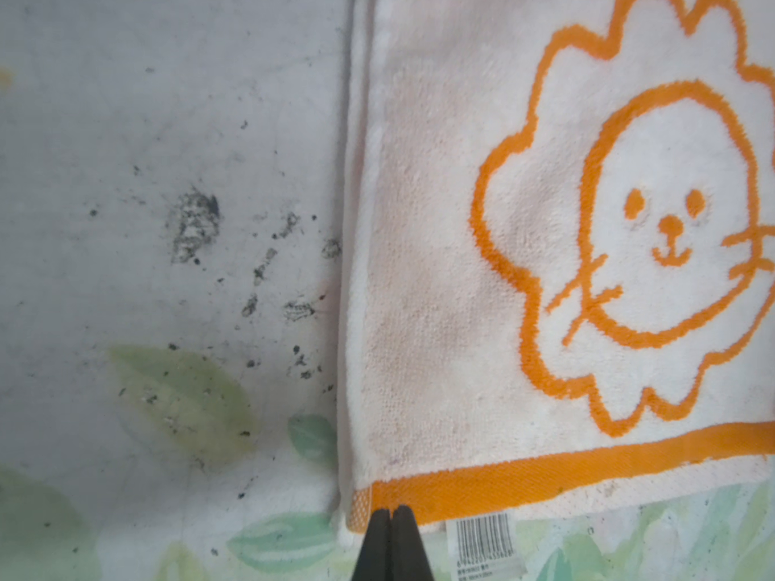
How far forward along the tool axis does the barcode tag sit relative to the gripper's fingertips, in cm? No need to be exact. Roughly 3 centimetres ahead of the tips.
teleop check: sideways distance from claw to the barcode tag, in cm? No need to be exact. Roughly 4 centimetres right.
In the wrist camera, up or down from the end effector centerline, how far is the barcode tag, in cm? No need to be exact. Jog 5 centimetres down.
